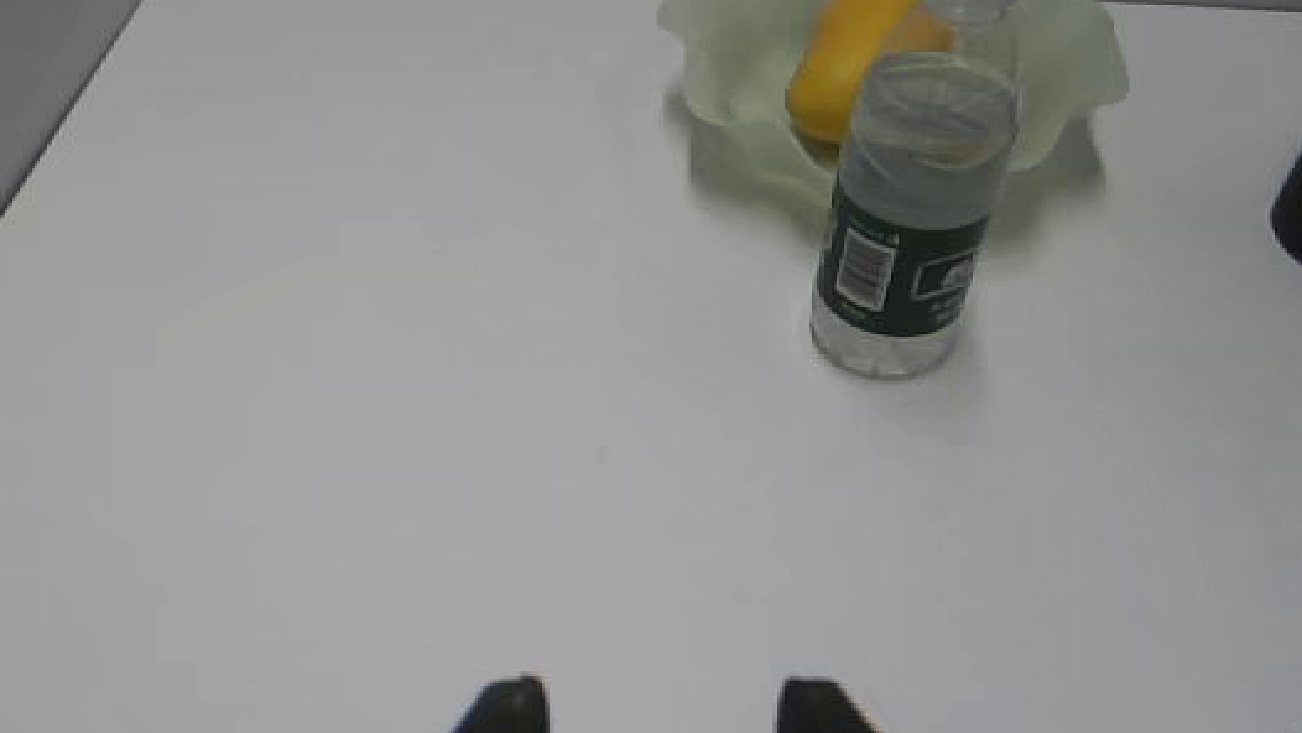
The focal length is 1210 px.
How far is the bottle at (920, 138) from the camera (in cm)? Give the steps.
Actual size ~ 5.5 cm
Edges: (853, 118), (1007, 164)
Size in the image = sqrt((1007 - 853)**2 + (164 - 118)**2) = 161 px
Depth = focal length * actual size / size in the image = 1210 * 5.5 / 161 = 41.3 cm
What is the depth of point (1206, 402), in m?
0.483
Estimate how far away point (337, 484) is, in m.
0.445
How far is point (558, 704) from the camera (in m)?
0.388
